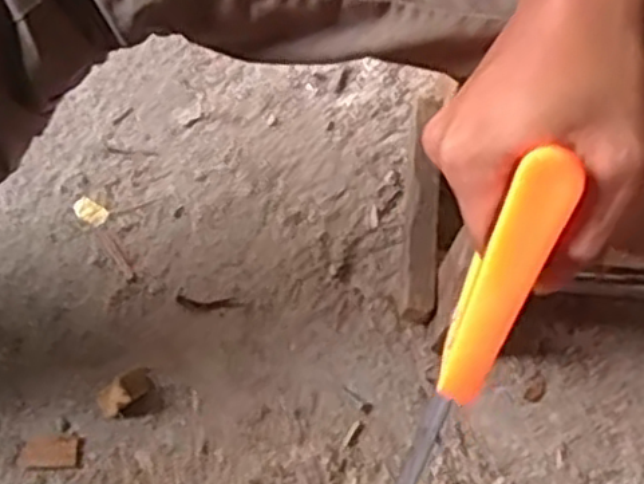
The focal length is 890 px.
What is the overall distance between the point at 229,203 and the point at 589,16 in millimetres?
399

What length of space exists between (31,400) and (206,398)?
0.121 meters

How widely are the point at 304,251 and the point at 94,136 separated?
189 millimetres

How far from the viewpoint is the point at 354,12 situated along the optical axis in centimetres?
41.4

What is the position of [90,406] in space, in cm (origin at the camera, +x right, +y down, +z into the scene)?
(-16.0, 11.4, 61.5)

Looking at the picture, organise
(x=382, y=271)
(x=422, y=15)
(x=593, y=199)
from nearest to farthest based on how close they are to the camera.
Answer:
(x=593, y=199)
(x=422, y=15)
(x=382, y=271)

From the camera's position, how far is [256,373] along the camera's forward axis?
633 mm

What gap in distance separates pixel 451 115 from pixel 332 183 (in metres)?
0.361

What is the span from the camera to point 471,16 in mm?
399

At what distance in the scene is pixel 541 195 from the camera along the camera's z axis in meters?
0.307

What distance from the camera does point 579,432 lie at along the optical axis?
63.2cm

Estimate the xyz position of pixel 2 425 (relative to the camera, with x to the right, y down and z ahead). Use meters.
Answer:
(-0.219, 0.125, 0.606)

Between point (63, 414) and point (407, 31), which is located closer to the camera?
point (407, 31)

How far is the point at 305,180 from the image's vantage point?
689 mm

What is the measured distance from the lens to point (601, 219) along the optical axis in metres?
0.311

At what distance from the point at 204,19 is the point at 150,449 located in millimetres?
312

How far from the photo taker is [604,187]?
307 mm

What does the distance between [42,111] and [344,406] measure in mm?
289

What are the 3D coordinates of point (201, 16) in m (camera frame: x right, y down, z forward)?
(-0.059, -0.109, 0.428)

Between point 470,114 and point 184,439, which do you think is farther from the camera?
point 184,439

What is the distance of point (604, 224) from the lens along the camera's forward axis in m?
0.311

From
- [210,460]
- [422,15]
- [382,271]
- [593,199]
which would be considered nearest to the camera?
[593,199]

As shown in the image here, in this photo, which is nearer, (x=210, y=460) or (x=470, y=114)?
(x=470, y=114)
